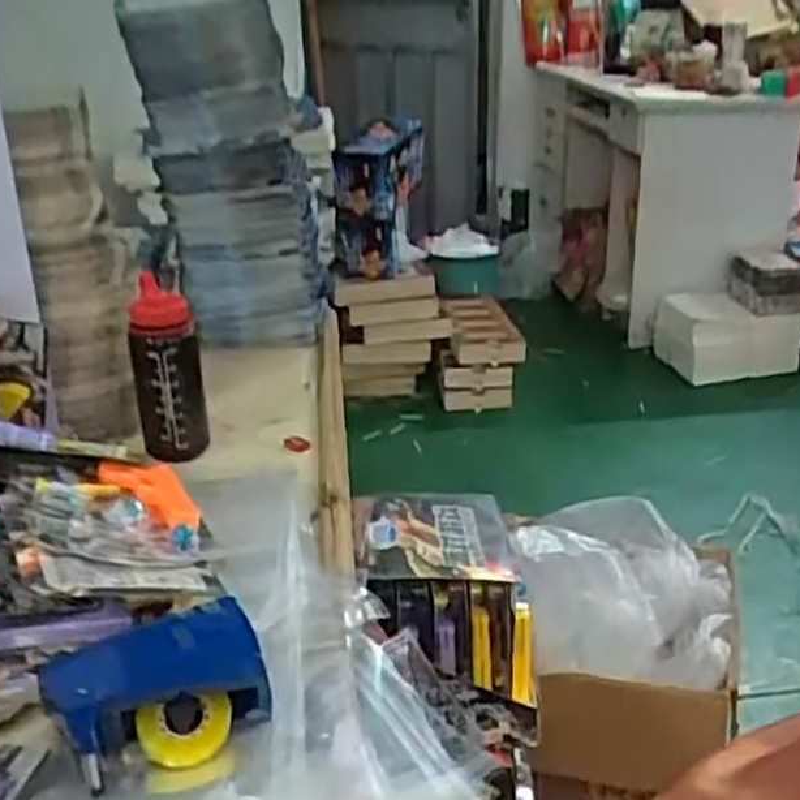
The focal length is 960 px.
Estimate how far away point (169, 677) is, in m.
0.617
